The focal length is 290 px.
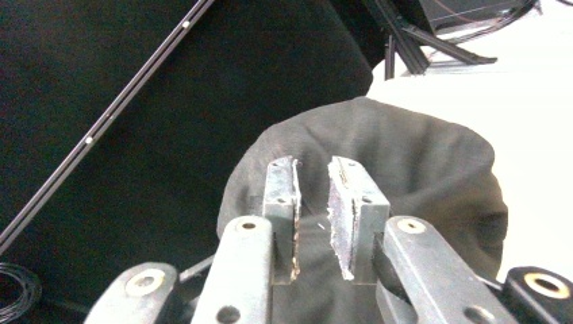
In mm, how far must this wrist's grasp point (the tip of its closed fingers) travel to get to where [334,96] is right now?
1448

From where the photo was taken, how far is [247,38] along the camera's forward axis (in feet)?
4.051

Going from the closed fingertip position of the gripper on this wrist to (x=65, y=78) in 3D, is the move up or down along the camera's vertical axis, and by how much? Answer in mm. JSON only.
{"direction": "up", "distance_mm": 297}

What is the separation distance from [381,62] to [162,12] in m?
1.098

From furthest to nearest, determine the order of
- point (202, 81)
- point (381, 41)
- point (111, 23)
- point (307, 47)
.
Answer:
point (381, 41) > point (307, 47) > point (202, 81) > point (111, 23)

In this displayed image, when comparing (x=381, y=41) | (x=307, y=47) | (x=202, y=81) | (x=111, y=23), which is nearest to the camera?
(x=111, y=23)

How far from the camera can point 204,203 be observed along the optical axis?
1.347 meters

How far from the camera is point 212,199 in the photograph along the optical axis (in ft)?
4.460

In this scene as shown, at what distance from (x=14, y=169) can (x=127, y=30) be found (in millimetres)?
625

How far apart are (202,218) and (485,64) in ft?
4.864

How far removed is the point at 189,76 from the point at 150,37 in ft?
0.625

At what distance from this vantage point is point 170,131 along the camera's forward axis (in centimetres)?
119.9

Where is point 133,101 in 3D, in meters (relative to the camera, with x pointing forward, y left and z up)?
(1.109, 0.578, 0.232)

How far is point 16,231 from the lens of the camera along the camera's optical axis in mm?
1015

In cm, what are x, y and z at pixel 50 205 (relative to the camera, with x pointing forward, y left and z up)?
(109.1, 88.0, -16.2)

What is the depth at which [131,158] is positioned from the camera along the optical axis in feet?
3.816

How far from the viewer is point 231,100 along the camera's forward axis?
1.276 m

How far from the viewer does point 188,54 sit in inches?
45.24

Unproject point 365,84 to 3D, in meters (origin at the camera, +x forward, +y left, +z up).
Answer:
(1.561, -0.428, 0.418)

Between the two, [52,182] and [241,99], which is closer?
[52,182]

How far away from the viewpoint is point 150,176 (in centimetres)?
121.5

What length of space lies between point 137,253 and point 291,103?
0.969m

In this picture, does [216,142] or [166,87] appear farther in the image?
[216,142]

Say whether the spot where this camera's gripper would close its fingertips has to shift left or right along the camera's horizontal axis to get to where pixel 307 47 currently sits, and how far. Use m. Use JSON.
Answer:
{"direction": "right", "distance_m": 0.094}

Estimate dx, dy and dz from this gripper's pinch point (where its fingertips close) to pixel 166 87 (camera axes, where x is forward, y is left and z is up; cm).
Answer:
(103.4, 47.3, 30.6)

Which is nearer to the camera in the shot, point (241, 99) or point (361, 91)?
point (241, 99)

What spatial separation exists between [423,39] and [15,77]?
166.4 centimetres
